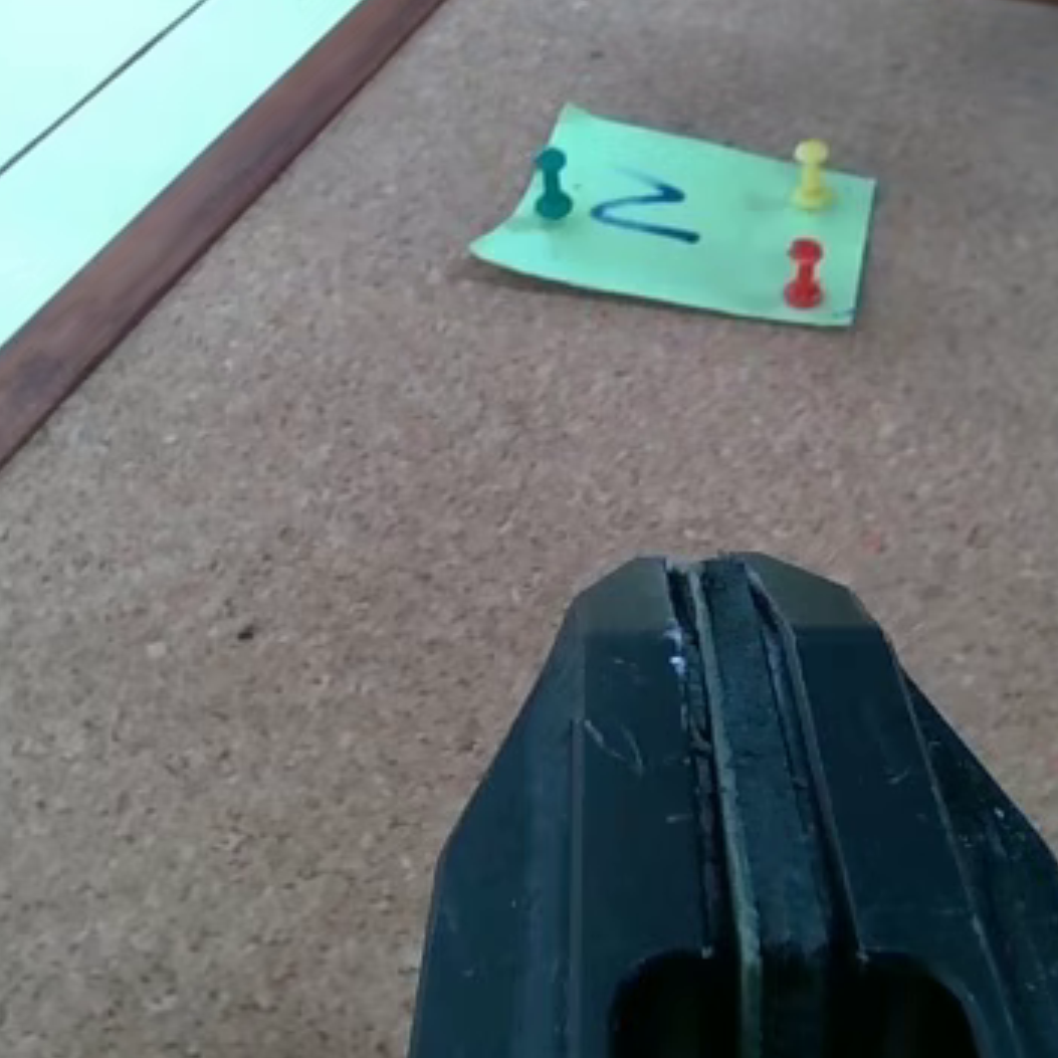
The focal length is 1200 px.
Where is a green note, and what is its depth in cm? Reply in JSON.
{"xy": [682, 221], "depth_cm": 24.4}
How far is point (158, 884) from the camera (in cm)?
15.4
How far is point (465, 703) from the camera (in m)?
0.173
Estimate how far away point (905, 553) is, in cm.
19.2
